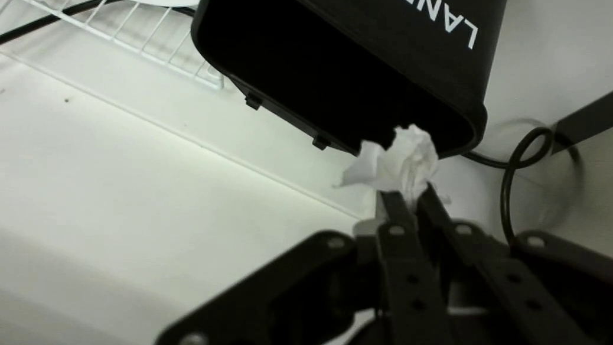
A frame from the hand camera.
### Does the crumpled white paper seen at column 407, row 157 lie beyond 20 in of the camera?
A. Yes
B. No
B

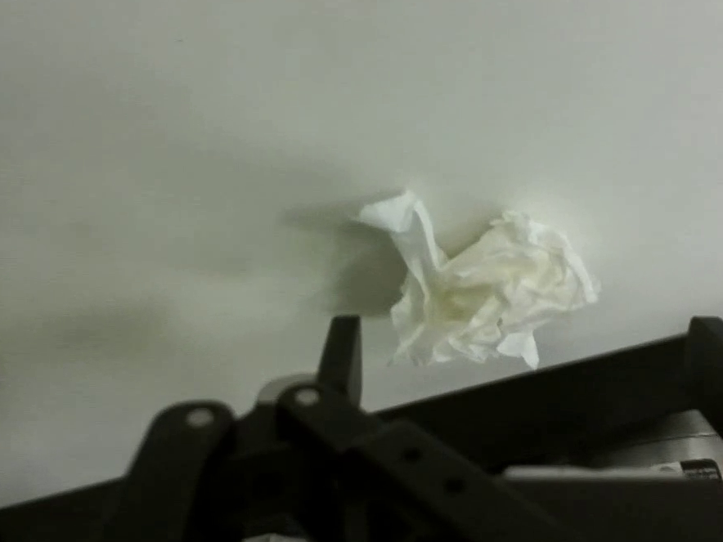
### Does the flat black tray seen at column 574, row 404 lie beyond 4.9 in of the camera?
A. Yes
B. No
A

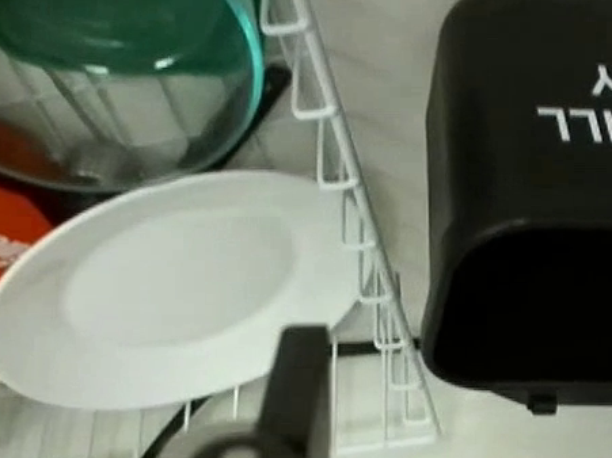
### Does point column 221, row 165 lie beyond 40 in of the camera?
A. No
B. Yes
A

